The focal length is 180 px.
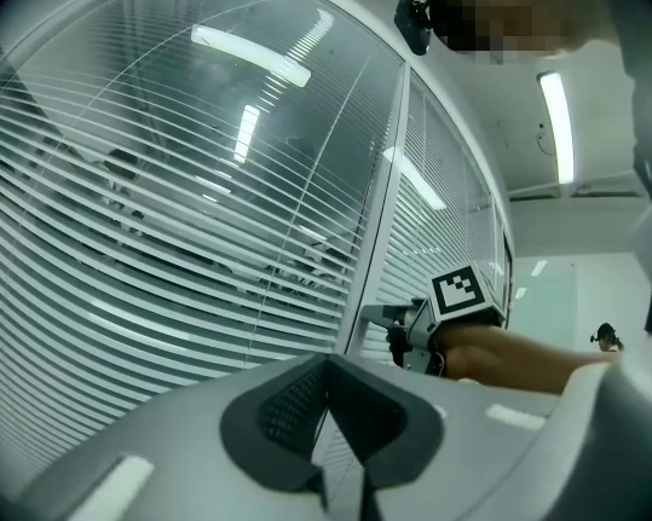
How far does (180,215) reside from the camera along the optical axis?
0.193 m

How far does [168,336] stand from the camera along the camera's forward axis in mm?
174

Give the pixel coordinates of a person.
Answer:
[606,337]

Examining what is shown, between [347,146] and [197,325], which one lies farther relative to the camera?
[347,146]

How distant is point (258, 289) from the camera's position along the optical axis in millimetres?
242

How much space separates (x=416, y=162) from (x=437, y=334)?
485mm

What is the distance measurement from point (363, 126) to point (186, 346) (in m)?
0.522

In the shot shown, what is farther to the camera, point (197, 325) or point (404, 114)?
point (404, 114)

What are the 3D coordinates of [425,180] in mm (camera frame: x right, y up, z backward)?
(293, 240, -480)

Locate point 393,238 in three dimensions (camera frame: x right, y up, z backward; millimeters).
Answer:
(147, 48, -382)

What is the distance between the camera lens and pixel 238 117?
0.756 ft

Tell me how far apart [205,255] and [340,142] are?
1.036 feet

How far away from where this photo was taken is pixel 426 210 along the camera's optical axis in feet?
1.532

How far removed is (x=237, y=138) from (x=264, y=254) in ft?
0.600

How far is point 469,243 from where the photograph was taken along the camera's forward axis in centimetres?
63.8

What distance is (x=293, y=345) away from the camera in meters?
0.261

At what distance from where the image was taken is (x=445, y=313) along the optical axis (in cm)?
17.9

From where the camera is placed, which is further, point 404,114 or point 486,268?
point 486,268
